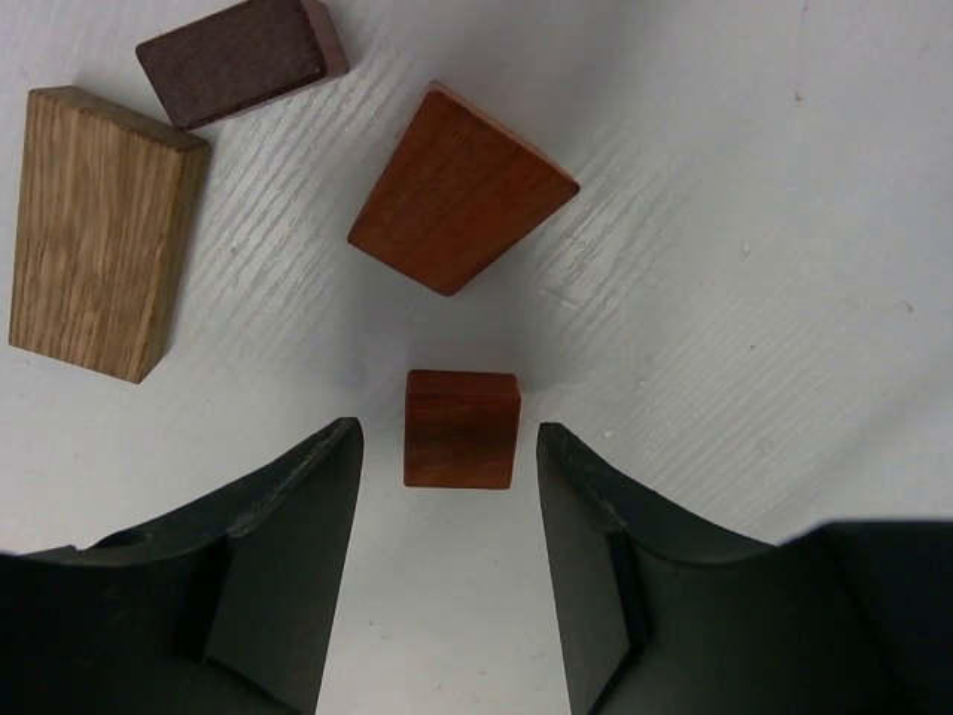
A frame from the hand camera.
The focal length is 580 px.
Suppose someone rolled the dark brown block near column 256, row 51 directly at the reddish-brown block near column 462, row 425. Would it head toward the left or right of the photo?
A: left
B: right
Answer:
B: right
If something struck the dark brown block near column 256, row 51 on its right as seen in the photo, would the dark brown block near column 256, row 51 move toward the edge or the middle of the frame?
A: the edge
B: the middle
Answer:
A: the edge
